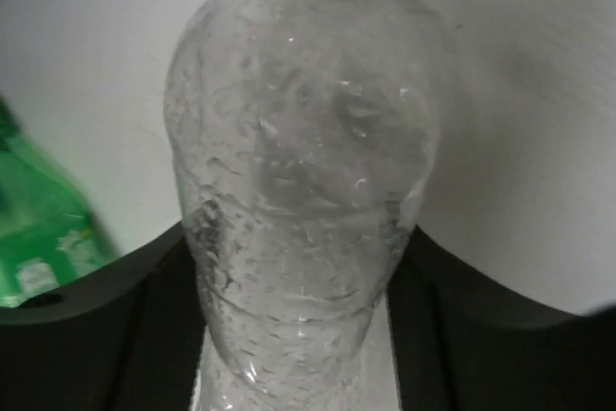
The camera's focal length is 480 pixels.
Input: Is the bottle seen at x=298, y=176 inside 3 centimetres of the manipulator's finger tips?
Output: no
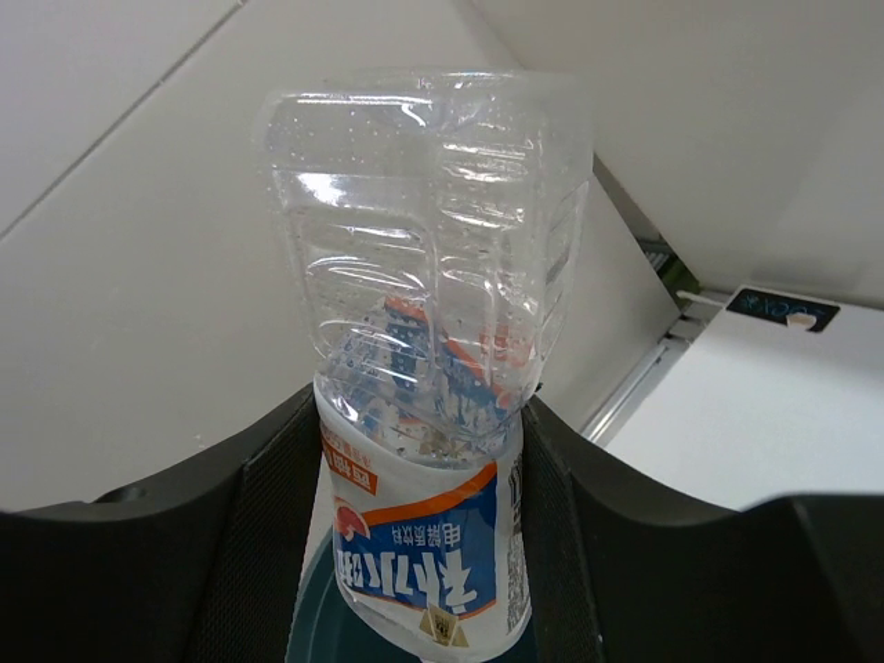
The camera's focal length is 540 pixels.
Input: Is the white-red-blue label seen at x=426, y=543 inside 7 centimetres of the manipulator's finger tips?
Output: yes
